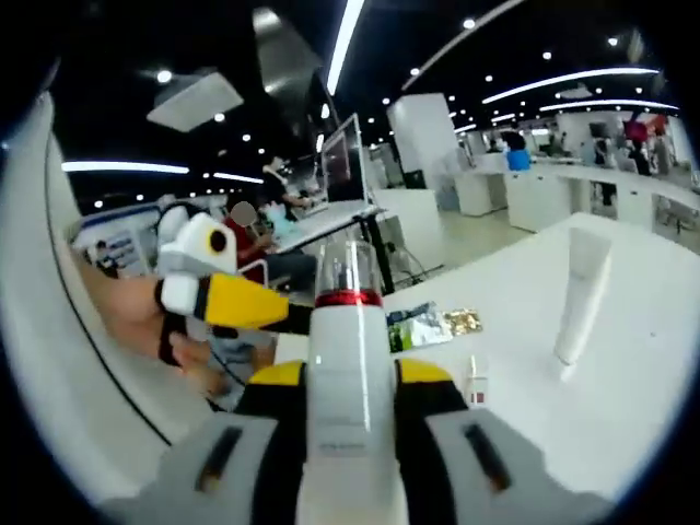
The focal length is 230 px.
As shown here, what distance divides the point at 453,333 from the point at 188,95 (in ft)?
9.540

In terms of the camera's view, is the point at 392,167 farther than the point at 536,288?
Yes

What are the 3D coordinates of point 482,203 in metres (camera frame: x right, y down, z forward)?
(2.109, -0.899, 3.166)

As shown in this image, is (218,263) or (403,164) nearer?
(218,263)

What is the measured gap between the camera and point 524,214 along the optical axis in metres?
2.174

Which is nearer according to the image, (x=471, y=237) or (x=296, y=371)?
(x=296, y=371)

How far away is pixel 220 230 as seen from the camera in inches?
7.80

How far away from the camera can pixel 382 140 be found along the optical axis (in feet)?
16.128

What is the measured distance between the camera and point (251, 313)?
0.109m

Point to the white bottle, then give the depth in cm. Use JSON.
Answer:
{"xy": [348, 361], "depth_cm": 8.9}

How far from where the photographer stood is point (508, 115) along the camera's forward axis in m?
3.983

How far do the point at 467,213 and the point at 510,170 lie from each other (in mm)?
1236

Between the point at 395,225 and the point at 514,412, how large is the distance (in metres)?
1.933

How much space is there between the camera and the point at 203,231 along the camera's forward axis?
180mm

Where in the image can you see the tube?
(580,295)

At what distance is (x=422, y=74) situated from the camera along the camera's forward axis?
3.044m

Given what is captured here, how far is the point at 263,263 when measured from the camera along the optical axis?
1.571 m

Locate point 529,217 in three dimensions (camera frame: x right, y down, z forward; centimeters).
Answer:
(213.5, -51.3, 209.3)

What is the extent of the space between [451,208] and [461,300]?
4.103 metres
